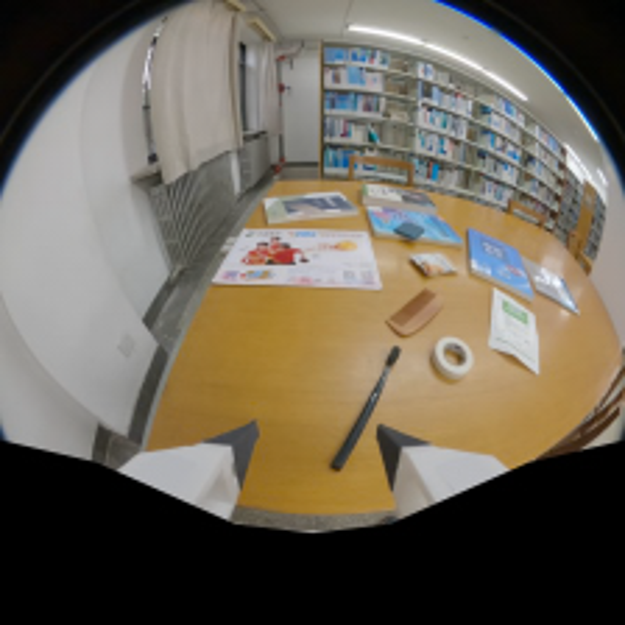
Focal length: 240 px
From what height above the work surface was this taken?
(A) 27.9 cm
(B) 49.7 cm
(A)
